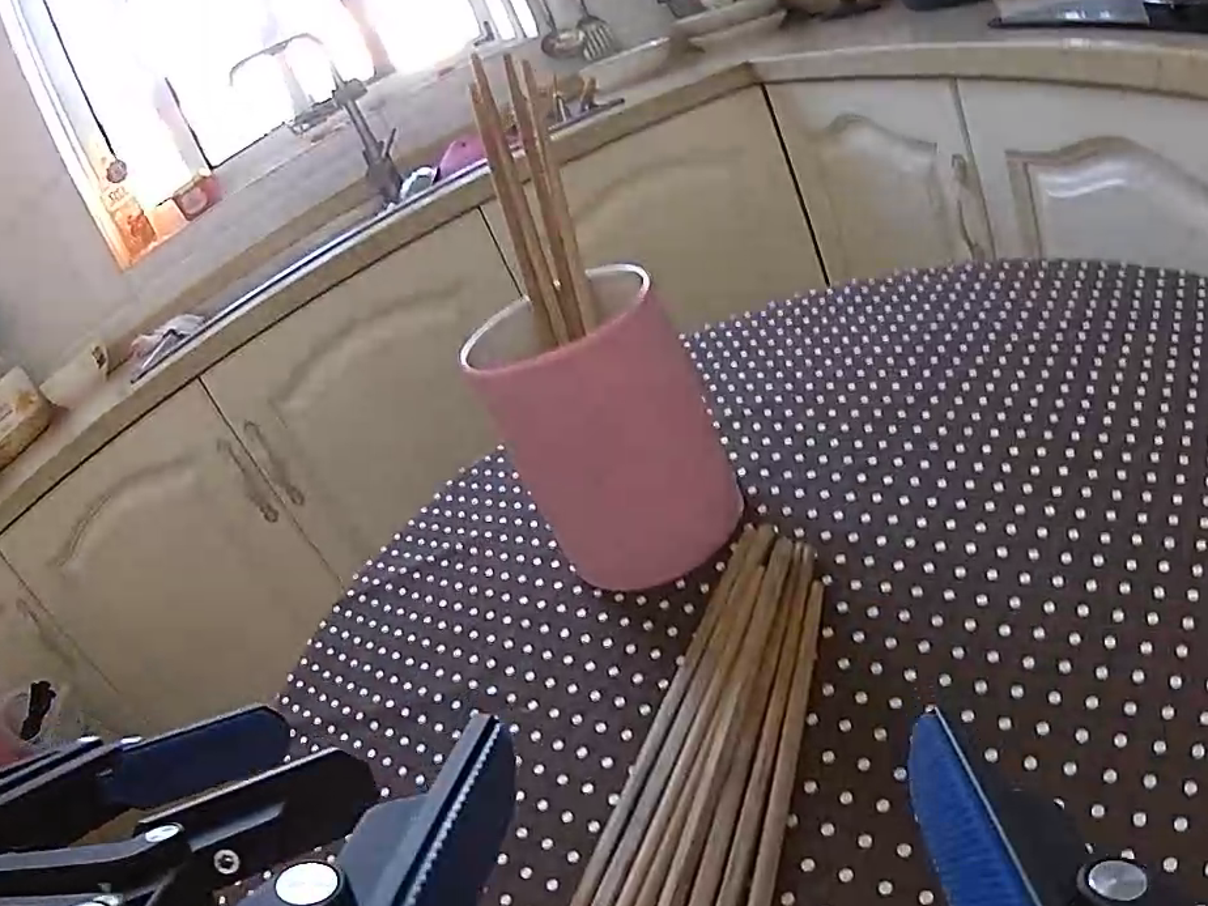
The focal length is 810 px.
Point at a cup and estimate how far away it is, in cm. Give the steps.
Location: (604, 447)
Opposite edges: (522, 481), (702, 388)
Apparent span = sqrt((702 - 522)^2 + (481 - 388)^2) = 203 px
Physical span: about 8.0 cm
Distance = focal length * physical span / apparent span = 810 * 8.0 / 203 = 31.9 cm
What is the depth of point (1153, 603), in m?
0.251
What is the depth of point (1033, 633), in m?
0.263
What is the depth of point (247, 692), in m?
1.084
